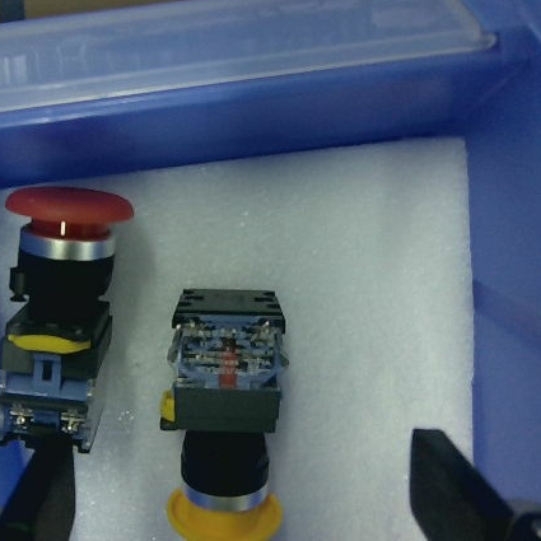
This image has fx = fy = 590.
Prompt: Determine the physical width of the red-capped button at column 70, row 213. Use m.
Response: 0.016m

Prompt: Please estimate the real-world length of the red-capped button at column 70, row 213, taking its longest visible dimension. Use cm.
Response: 3.8cm

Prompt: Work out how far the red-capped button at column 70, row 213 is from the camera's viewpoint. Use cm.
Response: 17.4cm

